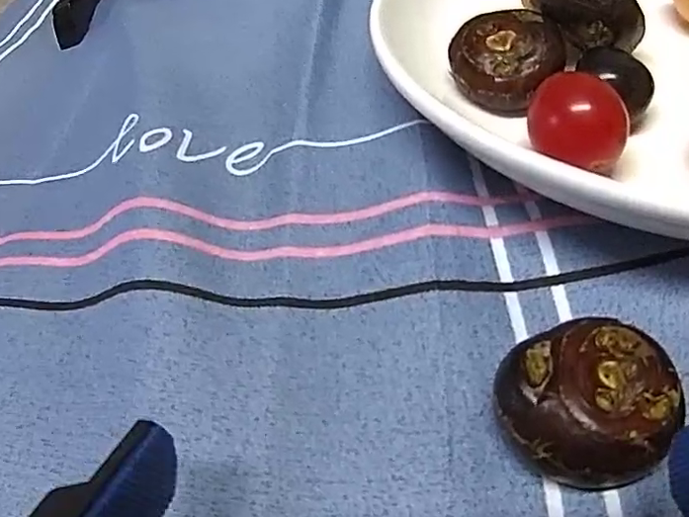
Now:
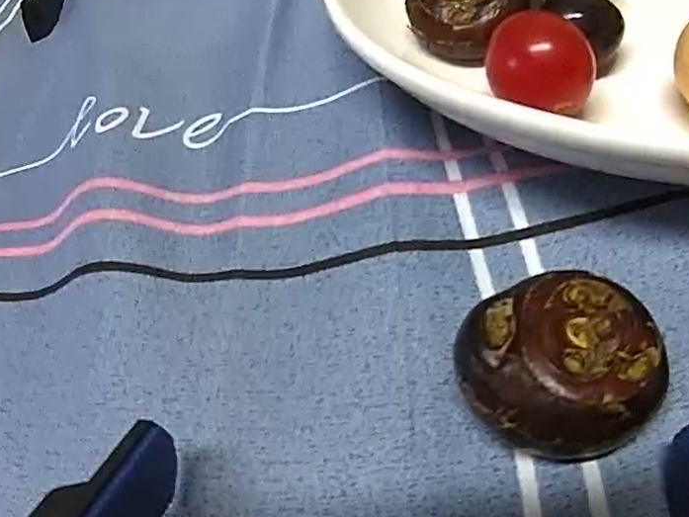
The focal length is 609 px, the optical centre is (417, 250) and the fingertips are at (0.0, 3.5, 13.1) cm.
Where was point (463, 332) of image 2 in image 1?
[505, 369]
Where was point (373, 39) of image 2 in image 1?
[418, 83]
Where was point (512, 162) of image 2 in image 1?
[544, 211]
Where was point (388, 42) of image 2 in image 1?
[431, 86]
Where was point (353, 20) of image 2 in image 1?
[400, 62]
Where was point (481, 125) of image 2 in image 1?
[518, 174]
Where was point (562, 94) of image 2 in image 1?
[598, 153]
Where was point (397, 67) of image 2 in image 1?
[441, 113]
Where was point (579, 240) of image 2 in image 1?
[605, 289]
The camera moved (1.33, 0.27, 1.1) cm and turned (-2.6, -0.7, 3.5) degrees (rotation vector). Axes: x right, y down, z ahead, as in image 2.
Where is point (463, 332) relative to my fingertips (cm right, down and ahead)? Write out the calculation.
Same point in image 1: (505, 369)
Lens distortion: small
Without the rotation = (505, 369) rotated by (2.6, 0.7, -3.5) degrees = (518, 335)
Disparity in x = 518 - 463 = 55 px
Pixels from centre = 518 - 417 = 101 px
Depth = (focal length * move right - pixels from centre * move ahead) / disparity = (609 * 1.33 - 101 * 1.1) / 55 = (809.97 - 111.1) / 55 = 698.87 / 55 = 12.7 cm
Right of the camera = (x - centre x) * depth / focal length = (463 - 417) * 12.7 / 609 = 1.0 cm
Down from the camera = (y - centre y) * depth / focal length = (332 - 250) * 12.7 / 609 = 1.7 cm
From the fingertips = (right, down, depth) - fingertips = (1.0, 1.7, 12.7) - (0.0, 3.5, 13.1) = (1.0, -1.8, -0.4) cm
Is that point where the fingertips would close? maybe
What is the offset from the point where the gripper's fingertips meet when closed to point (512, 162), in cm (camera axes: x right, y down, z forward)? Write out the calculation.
Same point in image 1: (544, 211)
Lens distortion: small
Without the rotation = (544, 211) rotated by (2.6, 0.7, -3.5) degrees = (549, 175)
Disparity in x = 549 - 512 = 37 px
Pixels from centre = 549 - 417 = 132 px
Depth = (focal length * move right - pixels from centre * move ahead) / disparity = (609 * 1.33 - 132 * 1.1) / 37 = (809.97 - 145.2) / 37 = 664.77 / 37 = 18.0 cm
Right of the camera = (x - centre x) * depth / focal length = (512 - 417) * 18.0 / 609 = 2.8 cm
Down from the camera = (y - centre y) * depth / focal length = (162 - 250) * 18.0 / 609 = -2.6 cm
From the fingertips = (right, down, depth) - fingertips = (2.8, -2.6, 18.0) - (0.0, 3.5, 13.1) = (2.8, -6.1, 4.9) cm
Is that point where the fingertips would close? no
